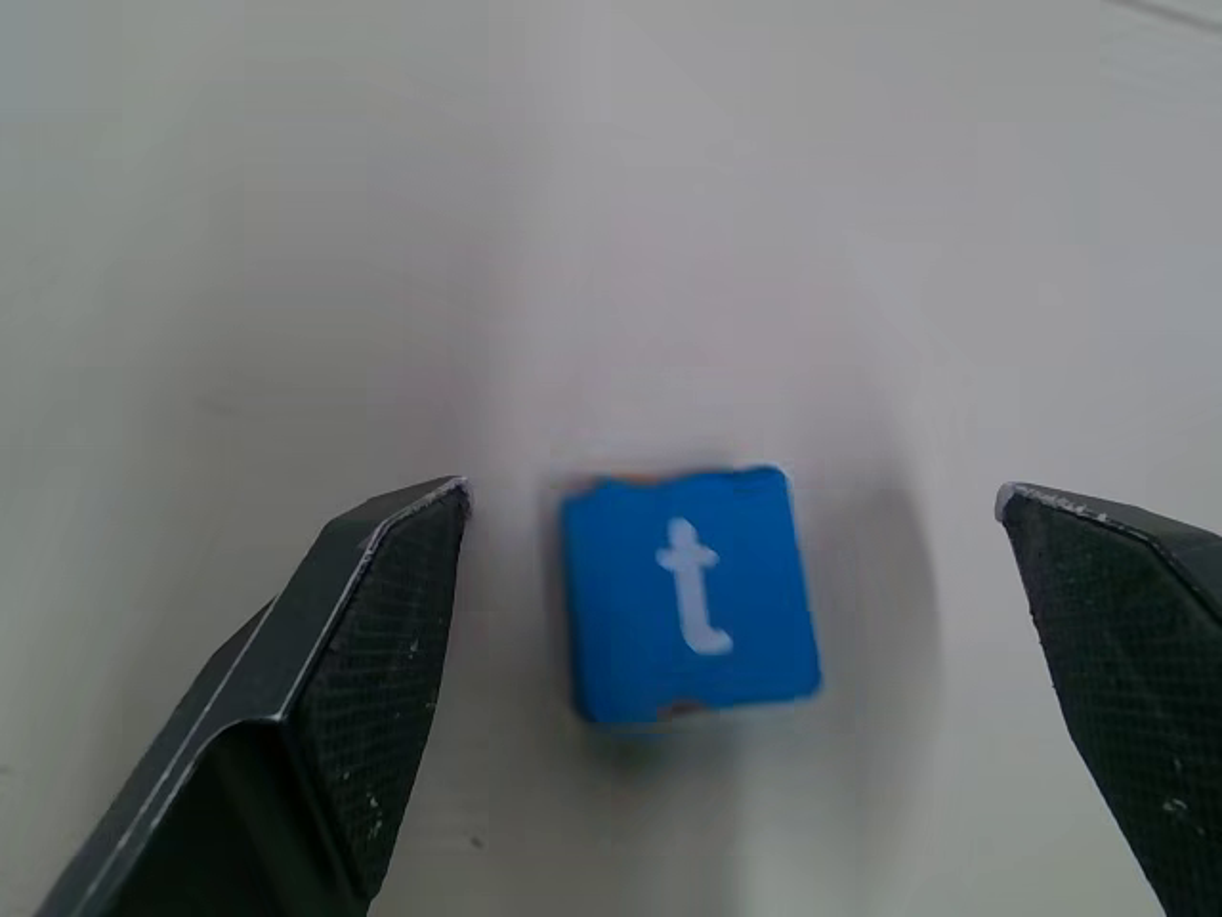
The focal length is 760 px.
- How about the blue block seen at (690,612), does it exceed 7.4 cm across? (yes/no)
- No
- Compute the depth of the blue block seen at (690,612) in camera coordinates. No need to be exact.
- 9 cm
